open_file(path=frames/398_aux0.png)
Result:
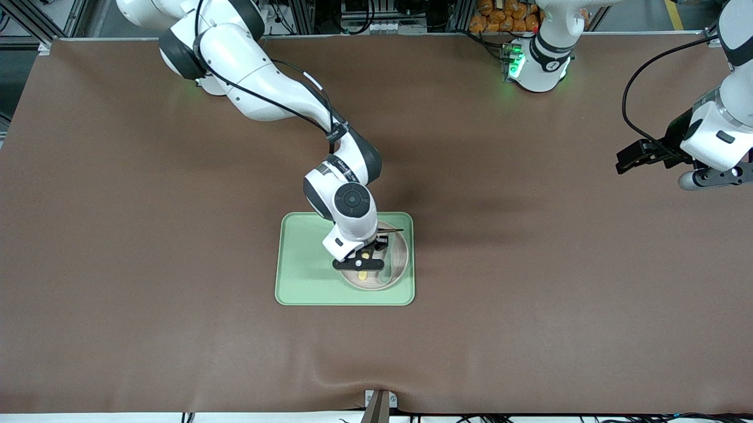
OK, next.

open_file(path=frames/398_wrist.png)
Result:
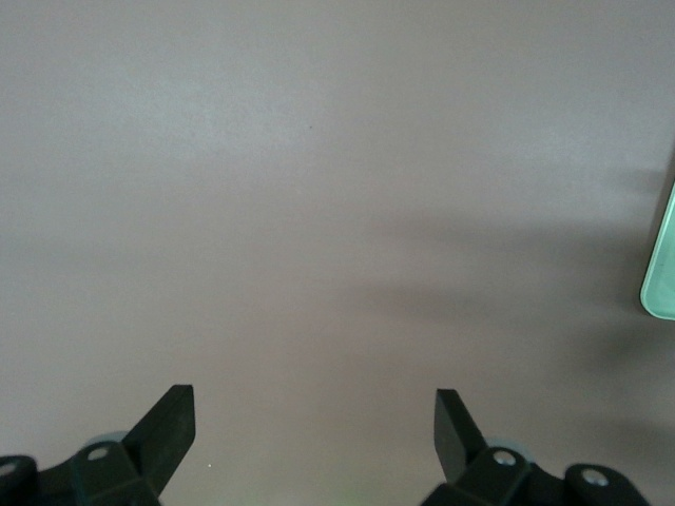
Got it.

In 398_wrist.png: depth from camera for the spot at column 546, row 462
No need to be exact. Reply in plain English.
The camera is 24 inches from the spot at column 546, row 462.
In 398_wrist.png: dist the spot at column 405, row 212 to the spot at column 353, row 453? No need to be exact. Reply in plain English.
Close to 14 inches.
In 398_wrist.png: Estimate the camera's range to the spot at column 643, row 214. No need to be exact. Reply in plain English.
Depth: 21 inches.
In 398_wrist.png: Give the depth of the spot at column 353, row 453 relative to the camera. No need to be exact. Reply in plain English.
24 inches, roughly.
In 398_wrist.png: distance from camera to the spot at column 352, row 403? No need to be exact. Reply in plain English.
The spot at column 352, row 403 sits about 23 inches away.
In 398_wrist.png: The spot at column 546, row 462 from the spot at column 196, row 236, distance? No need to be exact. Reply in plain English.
Roughly 23 inches.
